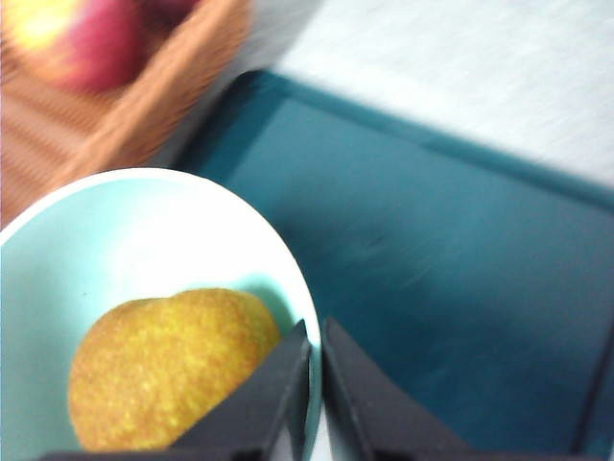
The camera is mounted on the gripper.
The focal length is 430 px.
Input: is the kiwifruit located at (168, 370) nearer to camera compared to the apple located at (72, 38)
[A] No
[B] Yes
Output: B
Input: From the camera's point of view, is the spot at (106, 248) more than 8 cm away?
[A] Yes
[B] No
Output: A
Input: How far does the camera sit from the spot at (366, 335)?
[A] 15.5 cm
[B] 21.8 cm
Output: B
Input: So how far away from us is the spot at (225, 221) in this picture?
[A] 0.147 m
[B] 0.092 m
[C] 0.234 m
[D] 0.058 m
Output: A
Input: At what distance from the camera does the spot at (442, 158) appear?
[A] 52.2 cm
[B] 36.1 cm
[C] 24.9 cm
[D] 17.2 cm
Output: C
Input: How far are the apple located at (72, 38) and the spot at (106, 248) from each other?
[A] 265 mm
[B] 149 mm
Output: B
